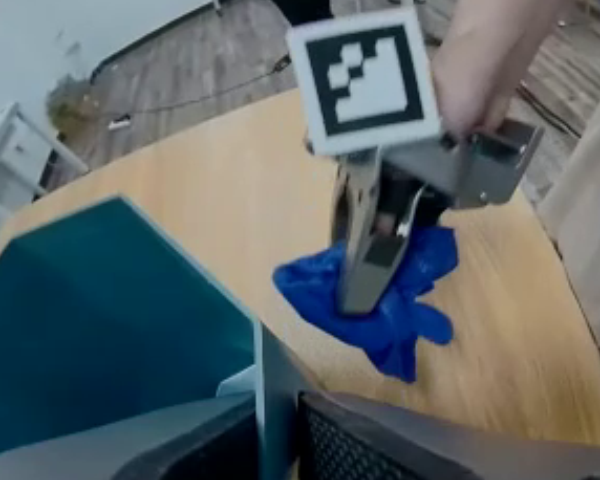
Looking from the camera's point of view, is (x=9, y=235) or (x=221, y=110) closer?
(x=9, y=235)

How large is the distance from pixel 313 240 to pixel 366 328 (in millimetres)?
238

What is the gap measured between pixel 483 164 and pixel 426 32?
2.357 metres

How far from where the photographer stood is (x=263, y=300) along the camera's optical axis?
42.7 cm

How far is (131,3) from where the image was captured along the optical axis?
278.9 centimetres

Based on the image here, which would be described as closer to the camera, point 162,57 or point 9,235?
point 9,235

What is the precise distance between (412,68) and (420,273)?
0.447ft

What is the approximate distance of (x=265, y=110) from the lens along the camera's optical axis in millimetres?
620

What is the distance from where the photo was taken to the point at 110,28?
2927 mm

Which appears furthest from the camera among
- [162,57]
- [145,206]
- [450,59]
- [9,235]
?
[162,57]

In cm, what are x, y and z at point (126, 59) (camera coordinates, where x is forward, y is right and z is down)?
(316.0, -202.6, -214.4)

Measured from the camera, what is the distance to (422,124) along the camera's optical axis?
15.0cm

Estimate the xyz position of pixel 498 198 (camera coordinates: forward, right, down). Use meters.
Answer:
(0.190, 0.130, -0.027)

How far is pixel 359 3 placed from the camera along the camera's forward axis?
2154mm

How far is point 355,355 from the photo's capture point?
1.199 feet

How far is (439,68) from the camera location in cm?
17.3

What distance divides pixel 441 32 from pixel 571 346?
231.3 centimetres
